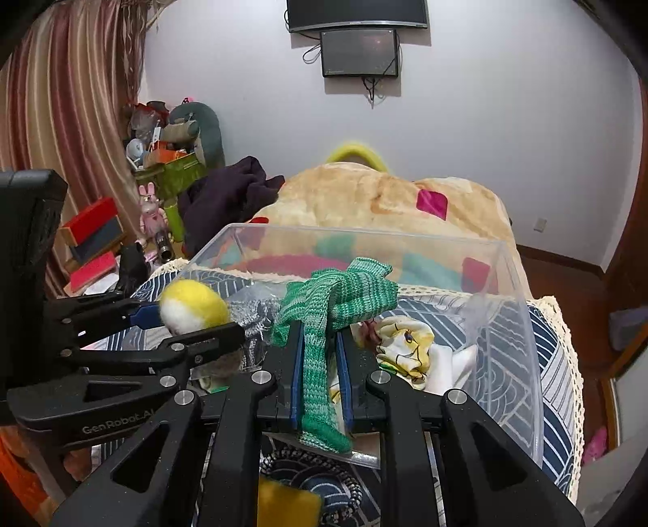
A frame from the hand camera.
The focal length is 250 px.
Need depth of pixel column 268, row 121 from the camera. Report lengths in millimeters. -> 1317 millimeters.
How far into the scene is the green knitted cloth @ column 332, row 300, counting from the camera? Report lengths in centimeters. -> 11.3 centimeters.
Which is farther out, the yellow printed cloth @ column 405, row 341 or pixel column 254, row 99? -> Pixel column 254, row 99.
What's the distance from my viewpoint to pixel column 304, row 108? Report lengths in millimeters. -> 1213 millimeters.
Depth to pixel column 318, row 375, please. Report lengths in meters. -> 0.090 meters.
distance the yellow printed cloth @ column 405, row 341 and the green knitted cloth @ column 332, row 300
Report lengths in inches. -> 1.8 inches.
